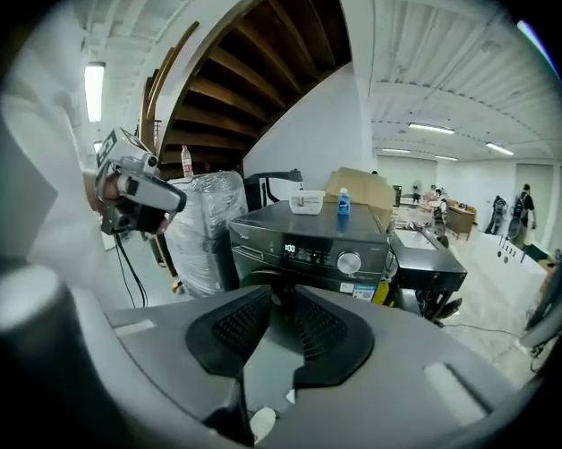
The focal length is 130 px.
In this picture, how far from the camera is point <356, 112>?
Options: 14.5 inches | 8.1 inches | 46.6 inches | 26.0 inches
Answer:
46.6 inches
Measure the straight-line distance from point <368, 179> to point <257, 258>.
Options: 43.9 inches | 67.1 inches
Answer:
43.9 inches
Which of point <257, 258> and point <388, 121> is at the greater distance from the camera?
Options: point <388, 121> | point <257, 258>
Answer:
point <388, 121>
